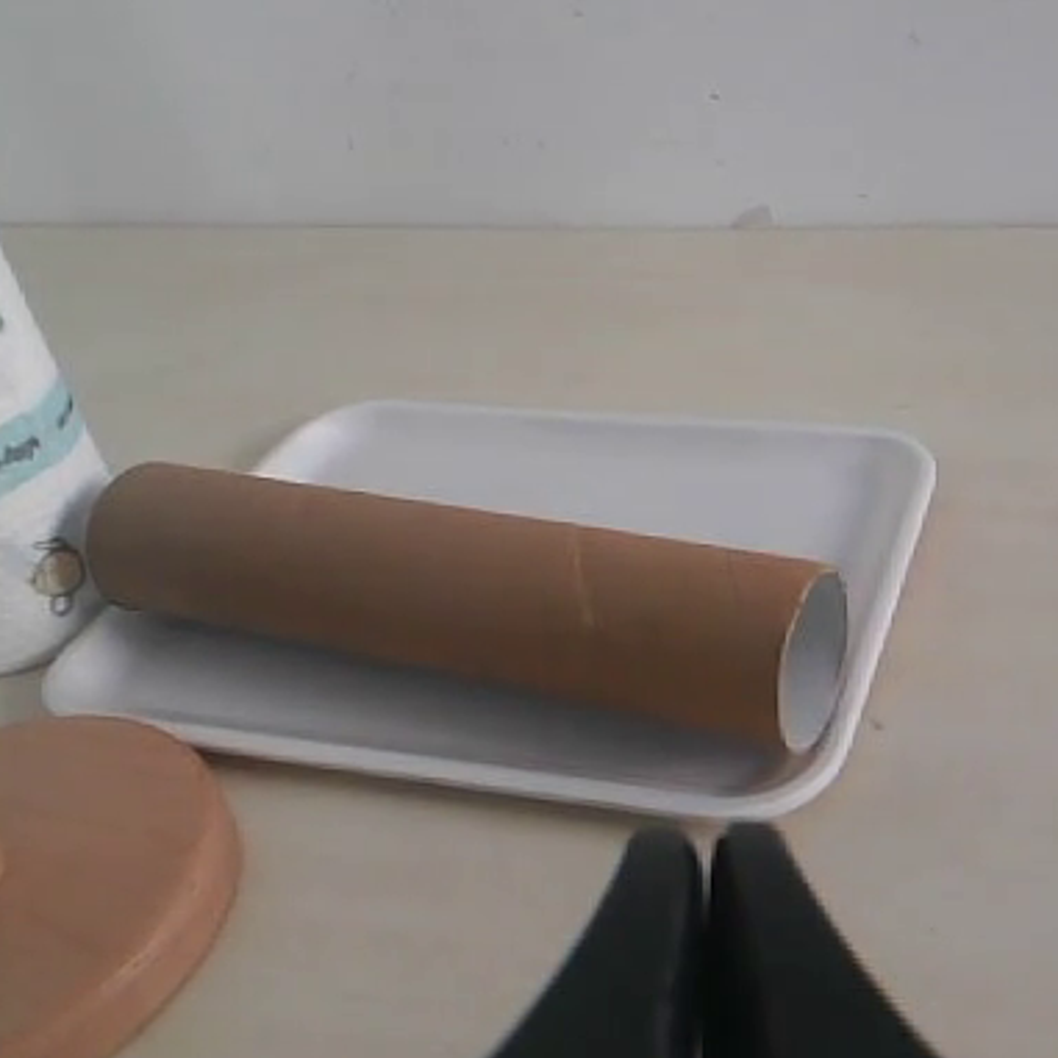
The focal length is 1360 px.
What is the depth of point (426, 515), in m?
0.41
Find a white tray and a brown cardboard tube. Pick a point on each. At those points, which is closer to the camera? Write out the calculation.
White tray: at (826, 492), depth ≈ 49.3 cm
Brown cardboard tube: at (703, 637), depth ≈ 35.6 cm
Compare the depths: 35.6 < 49.3
Closer: brown cardboard tube
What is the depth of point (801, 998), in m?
0.09
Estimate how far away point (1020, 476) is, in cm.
49.3
